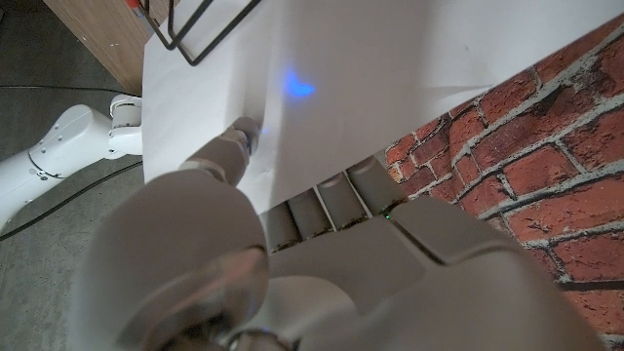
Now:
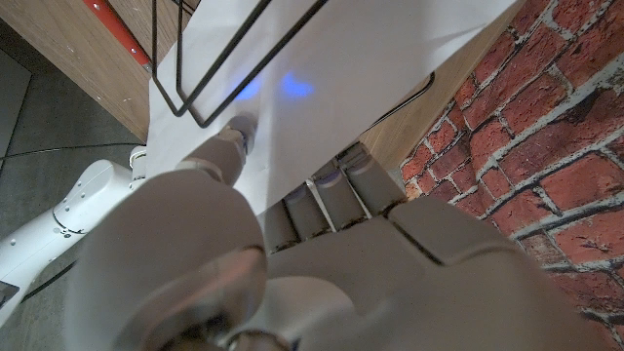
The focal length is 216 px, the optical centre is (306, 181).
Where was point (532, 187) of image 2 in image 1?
[496, 174]
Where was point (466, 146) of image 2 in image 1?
[446, 135]
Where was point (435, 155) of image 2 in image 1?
[418, 141]
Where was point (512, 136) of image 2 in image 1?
[485, 126]
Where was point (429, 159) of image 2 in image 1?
[412, 145]
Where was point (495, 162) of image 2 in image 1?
[469, 149]
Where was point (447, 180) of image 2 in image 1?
[426, 167]
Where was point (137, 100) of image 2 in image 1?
[126, 47]
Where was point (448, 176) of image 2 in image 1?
[428, 163]
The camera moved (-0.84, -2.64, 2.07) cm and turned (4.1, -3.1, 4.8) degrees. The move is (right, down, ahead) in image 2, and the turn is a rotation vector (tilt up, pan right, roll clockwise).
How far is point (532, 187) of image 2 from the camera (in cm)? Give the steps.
Match in image 1: (496, 174)
Lens distortion: small
With the camera's turn undone = (496, 174) rotated by (-4.1, 3.1, -4.8) degrees = (517, 172)
Shift in x = 517 - 532 = -15 px
Pixels from centre = 517 - 306 = 211 px
Depth = (focal length * move right - pixels from centre * move ahead) / shift = (216 * (-0.84) - 211 * 2.07) / (-15) = (-181.44 - 436.77) / (-15) = -618.21 / (-15) = 41.2 cm
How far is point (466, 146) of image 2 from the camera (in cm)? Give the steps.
Match in image 1: (446, 135)
Lens distortion: small
With the camera's turn undone = (446, 135) rotated by (-4.1, 3.1, -4.8) degrees = (457, 137)
Shift in x = 457 - 466 = -9 px, too small to triangulate
Estimated depth ~ 58.1 cm
